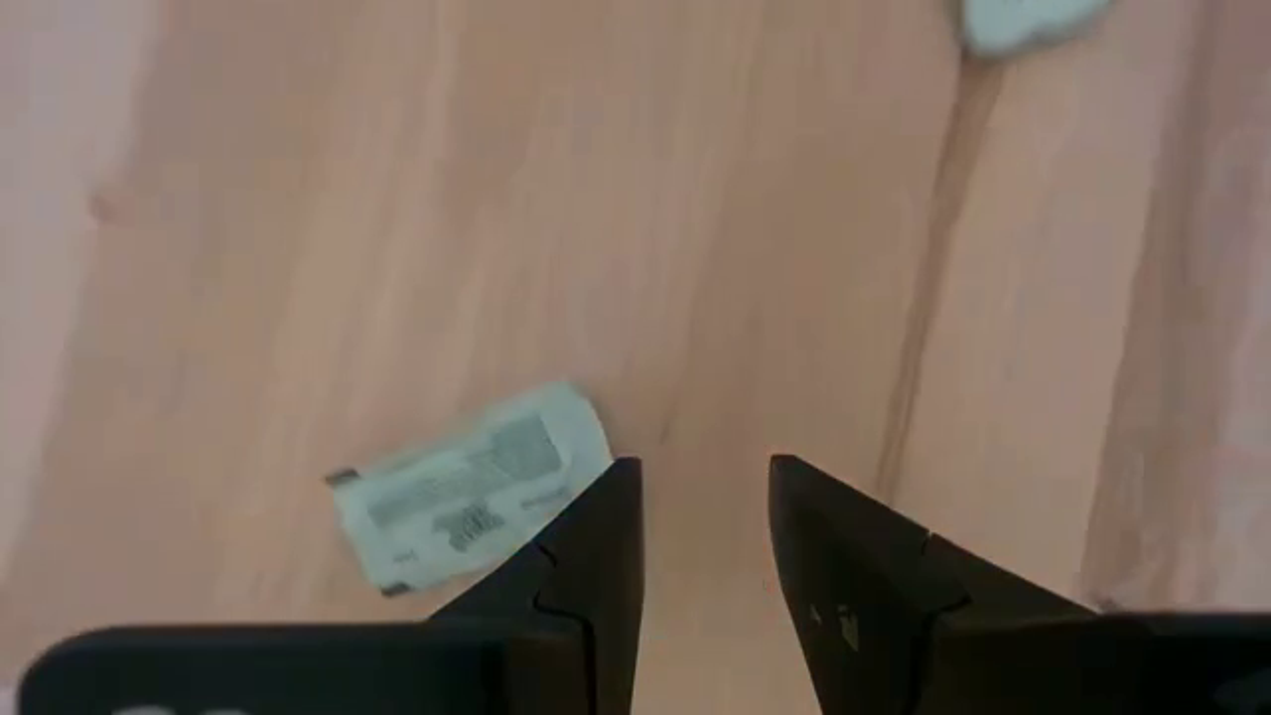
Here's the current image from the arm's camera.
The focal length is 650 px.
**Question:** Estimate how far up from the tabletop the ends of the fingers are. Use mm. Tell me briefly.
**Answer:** The tips are 30 mm up.

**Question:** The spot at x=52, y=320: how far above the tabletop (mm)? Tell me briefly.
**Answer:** Its height is 0 mm.

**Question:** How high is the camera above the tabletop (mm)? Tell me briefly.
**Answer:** It's 141 mm up.

